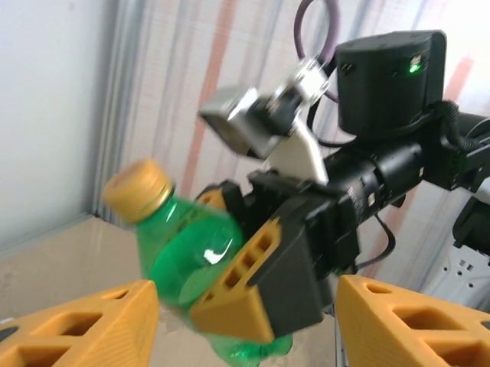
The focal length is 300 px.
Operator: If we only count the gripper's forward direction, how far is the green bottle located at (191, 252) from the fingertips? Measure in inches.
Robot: about 2.0 in
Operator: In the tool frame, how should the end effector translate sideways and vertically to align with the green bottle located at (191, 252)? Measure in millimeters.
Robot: left: 26 mm; down: 26 mm
